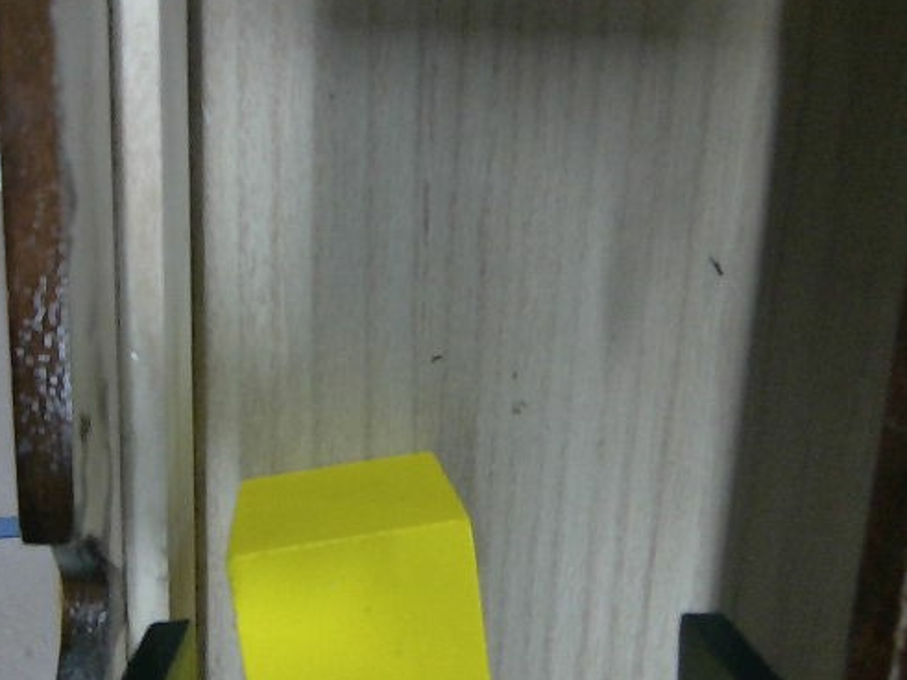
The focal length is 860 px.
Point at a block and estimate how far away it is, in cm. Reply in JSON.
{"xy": [353, 579], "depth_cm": 16.3}
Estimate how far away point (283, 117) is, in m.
0.19
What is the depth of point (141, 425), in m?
0.16
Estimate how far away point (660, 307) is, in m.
0.21
